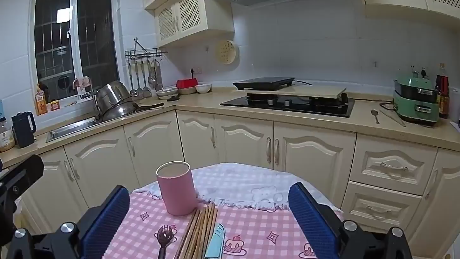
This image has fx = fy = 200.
the pink cup at <175, 180>_width - 7.7 cm.
real distance the pink cup at <175, 180> to the light blue utensil at <213, 251> - 17.1 cm.
depth order the pink cup at <175, 180> vs the light blue utensil at <213, 251> - farther - The pink cup.
